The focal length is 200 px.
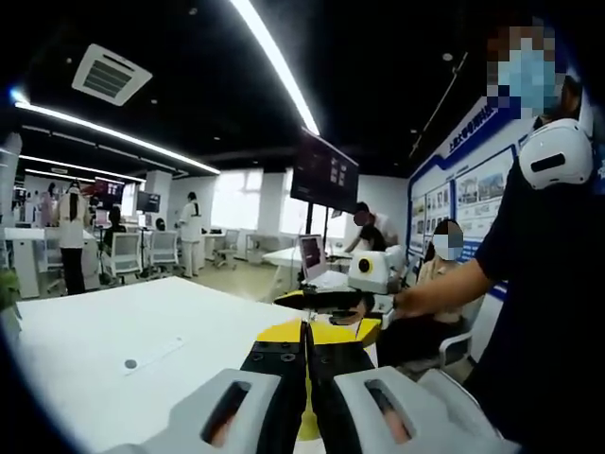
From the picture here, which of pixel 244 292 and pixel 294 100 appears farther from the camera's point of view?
pixel 244 292

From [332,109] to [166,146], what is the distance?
12.813 feet

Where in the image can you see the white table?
(95,340)

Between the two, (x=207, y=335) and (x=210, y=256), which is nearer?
(x=207, y=335)

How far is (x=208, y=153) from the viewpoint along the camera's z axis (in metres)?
4.443

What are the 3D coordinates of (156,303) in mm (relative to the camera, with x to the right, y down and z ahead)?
(-654, 330, 647)

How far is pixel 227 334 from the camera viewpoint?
0.577m

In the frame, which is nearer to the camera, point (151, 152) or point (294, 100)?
point (294, 100)

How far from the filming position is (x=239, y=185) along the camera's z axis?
5.443m

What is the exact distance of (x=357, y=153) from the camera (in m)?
3.913

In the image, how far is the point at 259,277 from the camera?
3.888 meters

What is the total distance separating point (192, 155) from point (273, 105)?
314.3 cm

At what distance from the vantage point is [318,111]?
8.648 ft

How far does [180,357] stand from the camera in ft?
1.250

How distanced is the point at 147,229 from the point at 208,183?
3303 mm

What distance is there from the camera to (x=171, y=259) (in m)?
2.639

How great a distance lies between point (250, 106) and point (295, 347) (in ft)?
10.857

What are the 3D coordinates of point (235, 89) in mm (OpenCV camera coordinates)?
(-975, -1909, 2166)
